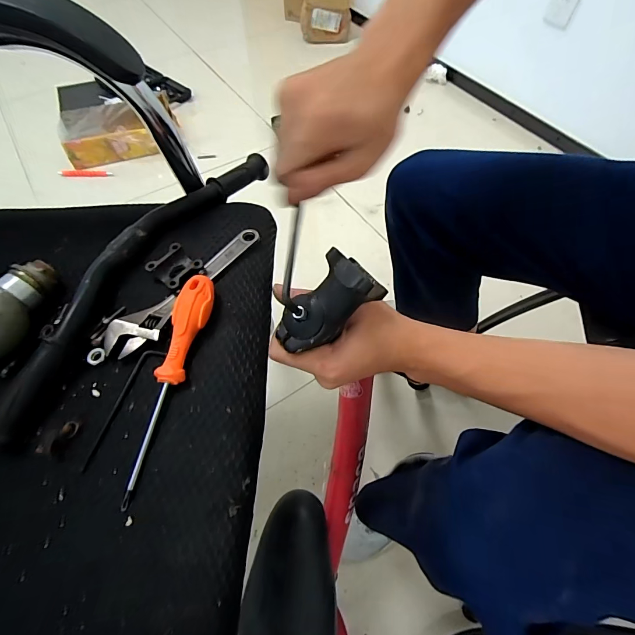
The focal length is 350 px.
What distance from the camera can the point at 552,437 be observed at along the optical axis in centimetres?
25.2

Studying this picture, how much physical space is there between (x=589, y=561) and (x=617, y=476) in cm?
5.7

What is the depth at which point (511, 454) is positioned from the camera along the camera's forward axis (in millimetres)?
250

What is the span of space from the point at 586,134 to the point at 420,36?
132.5 centimetres

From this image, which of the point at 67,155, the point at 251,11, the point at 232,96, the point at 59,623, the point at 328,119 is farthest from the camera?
the point at 251,11

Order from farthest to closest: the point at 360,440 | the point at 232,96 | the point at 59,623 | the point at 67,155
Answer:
the point at 232,96 → the point at 67,155 → the point at 360,440 → the point at 59,623

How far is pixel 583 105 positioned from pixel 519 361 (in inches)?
55.78

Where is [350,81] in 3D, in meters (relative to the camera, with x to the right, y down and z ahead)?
(0.021, -0.150, 0.225)

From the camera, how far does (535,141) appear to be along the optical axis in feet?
4.268

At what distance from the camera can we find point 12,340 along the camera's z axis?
32.7 centimetres

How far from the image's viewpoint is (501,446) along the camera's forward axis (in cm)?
25.9

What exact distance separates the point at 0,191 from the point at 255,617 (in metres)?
1.344

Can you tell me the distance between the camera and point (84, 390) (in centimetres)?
31.6

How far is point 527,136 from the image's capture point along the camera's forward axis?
1301 millimetres

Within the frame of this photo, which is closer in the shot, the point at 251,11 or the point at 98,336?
the point at 98,336

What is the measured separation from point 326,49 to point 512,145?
3.197ft

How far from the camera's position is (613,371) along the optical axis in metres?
0.232

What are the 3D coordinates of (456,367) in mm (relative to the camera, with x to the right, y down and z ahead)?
(106, 38, 271)

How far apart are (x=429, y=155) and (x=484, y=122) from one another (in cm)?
112.8

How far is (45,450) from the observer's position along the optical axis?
0.279 metres

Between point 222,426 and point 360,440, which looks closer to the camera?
point 222,426

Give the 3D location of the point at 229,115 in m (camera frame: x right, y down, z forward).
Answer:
(-0.325, -0.749, 1.312)

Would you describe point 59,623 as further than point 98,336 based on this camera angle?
No
